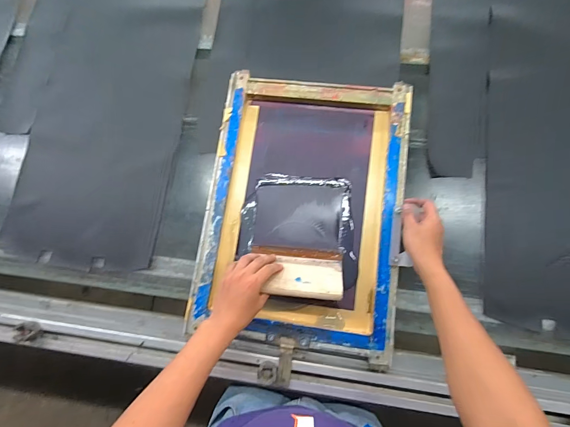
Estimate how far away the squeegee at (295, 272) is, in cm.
58.9
